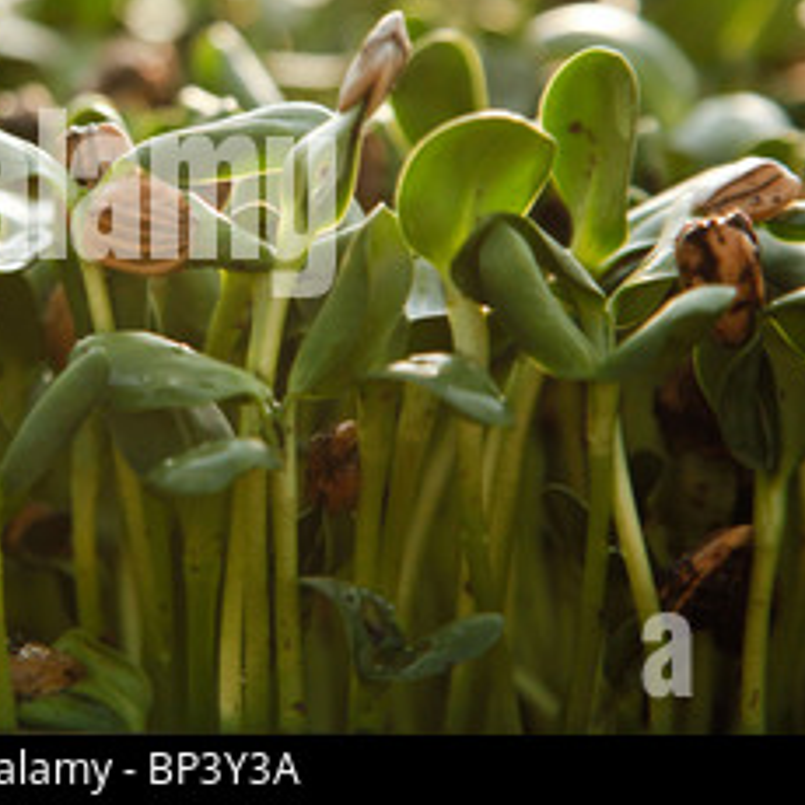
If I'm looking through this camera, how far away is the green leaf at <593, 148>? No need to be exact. 183mm.
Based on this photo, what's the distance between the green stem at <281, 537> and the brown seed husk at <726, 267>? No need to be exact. 41mm.
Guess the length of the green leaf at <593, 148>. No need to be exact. 18mm.
